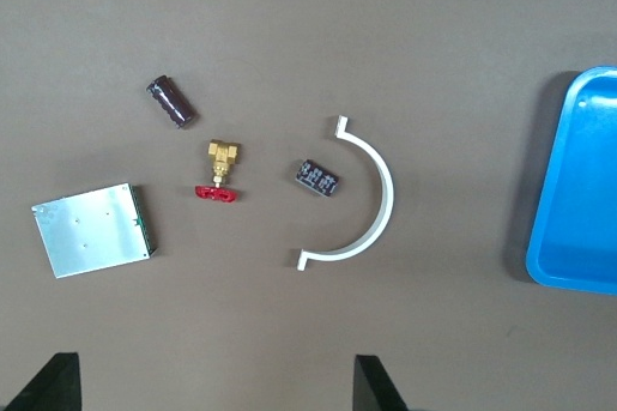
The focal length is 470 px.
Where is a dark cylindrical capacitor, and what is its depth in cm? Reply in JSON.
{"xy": [163, 89], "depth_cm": 55.7}
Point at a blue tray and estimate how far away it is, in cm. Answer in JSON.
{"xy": [575, 253], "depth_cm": 58.7}
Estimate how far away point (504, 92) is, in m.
0.557
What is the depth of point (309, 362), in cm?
64.1
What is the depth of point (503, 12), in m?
0.540
